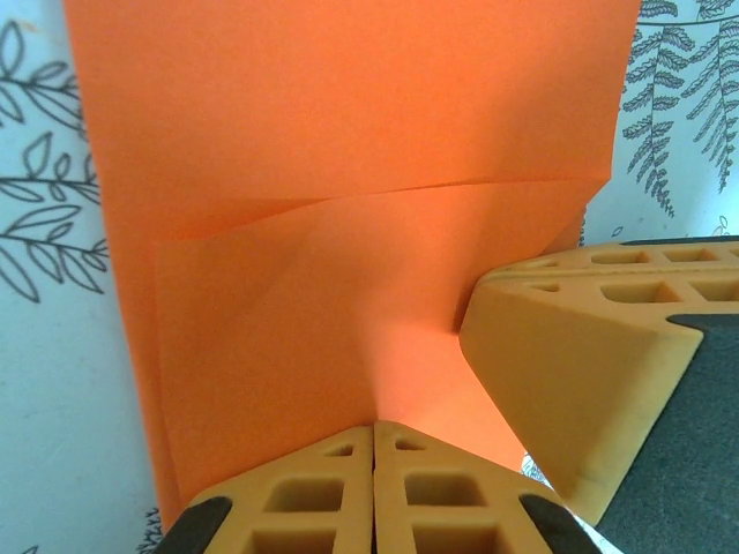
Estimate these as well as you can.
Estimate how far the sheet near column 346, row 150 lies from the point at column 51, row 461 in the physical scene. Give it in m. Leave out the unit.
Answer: 0.058
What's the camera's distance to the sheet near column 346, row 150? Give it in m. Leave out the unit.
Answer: 0.065
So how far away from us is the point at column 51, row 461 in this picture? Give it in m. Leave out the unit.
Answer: 0.060
